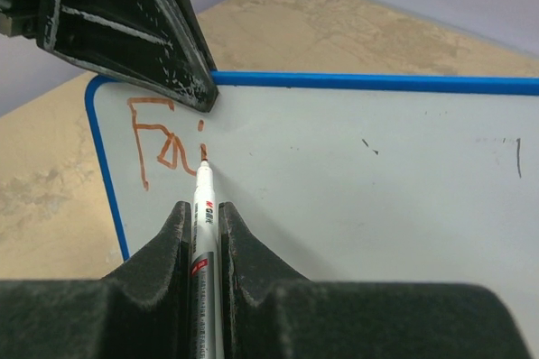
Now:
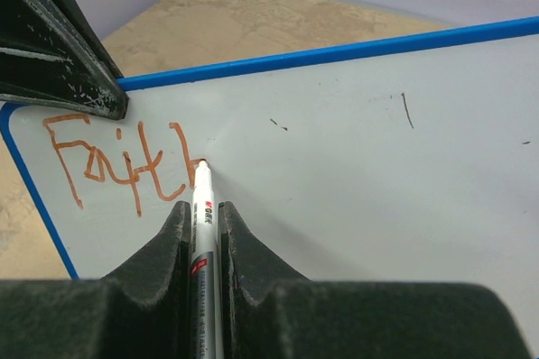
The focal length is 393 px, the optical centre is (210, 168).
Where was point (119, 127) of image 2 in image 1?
[202, 119]
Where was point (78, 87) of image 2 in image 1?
[172, 73]
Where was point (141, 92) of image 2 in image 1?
[233, 88]
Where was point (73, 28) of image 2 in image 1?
[178, 11]
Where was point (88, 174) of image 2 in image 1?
[160, 159]
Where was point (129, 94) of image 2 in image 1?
[220, 88]
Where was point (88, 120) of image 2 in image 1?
[173, 106]
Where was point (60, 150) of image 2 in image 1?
[138, 130]
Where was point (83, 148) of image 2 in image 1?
[161, 133]
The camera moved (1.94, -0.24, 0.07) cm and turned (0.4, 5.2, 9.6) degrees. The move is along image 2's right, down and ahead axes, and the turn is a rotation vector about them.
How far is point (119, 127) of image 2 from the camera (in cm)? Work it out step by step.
Same point in image 1: (202, 119)
Lens distortion: small
Without the rotation = (202, 119) rotated by (-0.4, -5.2, -9.6) degrees = (158, 126)
Shift in x = 158 - 119 = 39 px
Pixels from centre = 158 - 210 = -52 px
Depth = (focal length * move right - pixels from centre * move ahead) / shift = (393 * 1.94 - (-52) * 0.07) / 39 = (762.42 - (-3.64)) / 39 = 766.06 / 39 = 19.6 cm
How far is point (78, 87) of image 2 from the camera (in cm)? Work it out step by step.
Same point in image 1: (172, 73)
Lens distortion: small
Without the rotation = (172, 73) rotated by (-0.4, -5.2, -9.6) degrees = (120, 85)
Shift in x = 120 - 78 = 42 px
Pixels from centre = 120 - 210 = -90 px
Depth = (focal length * move right - pixels from centre * move ahead) / shift = (393 * 1.94 - (-90) * 0.07) / 42 = (762.42 - (-6.3)) / 42 = 768.72 / 42 = 18.3 cm
